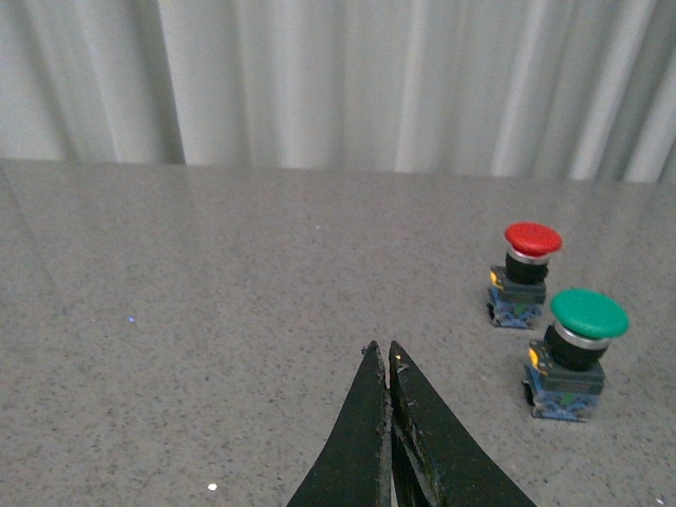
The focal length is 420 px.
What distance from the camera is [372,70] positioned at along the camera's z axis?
0.568m

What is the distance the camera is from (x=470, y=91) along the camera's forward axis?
0.572 meters

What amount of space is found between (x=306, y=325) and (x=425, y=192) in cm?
30.6

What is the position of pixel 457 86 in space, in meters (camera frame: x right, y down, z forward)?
(0.163, -0.235, 0.568)

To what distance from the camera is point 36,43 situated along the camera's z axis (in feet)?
1.845

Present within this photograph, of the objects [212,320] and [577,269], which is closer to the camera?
[212,320]

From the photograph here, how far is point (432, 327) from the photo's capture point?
318 mm

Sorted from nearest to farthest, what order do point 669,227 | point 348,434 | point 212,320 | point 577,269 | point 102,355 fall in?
point 348,434, point 102,355, point 212,320, point 577,269, point 669,227

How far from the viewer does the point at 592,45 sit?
1.770 feet

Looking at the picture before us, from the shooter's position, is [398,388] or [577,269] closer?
[398,388]

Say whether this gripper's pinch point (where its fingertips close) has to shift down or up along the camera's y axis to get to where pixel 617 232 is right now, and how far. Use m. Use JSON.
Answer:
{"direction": "up", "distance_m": 0.051}

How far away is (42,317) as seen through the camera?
32.3 cm

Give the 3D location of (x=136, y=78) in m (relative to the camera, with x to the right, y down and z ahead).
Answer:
(-0.276, -0.249, 0.575)

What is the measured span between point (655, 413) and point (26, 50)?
2.552 ft

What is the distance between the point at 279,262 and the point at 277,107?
29.5 centimetres

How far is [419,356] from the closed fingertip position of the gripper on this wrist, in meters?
0.202

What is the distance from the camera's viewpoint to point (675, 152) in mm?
595

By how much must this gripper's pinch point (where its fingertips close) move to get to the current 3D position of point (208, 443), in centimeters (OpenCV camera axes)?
(-8.0, 8.0, 13.0)

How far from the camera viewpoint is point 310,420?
0.804ft

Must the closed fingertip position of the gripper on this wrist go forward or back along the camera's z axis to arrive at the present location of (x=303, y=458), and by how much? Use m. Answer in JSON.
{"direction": "forward", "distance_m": 0.122}

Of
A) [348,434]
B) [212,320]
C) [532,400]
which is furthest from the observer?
[212,320]

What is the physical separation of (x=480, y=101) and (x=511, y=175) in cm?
11.7

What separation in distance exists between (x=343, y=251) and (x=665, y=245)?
1.123ft

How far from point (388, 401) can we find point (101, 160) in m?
0.696

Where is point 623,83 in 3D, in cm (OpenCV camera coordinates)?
(37.0, -22.7, 54.0)

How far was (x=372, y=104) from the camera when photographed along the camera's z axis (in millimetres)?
590

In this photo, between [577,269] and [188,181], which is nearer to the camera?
[577,269]
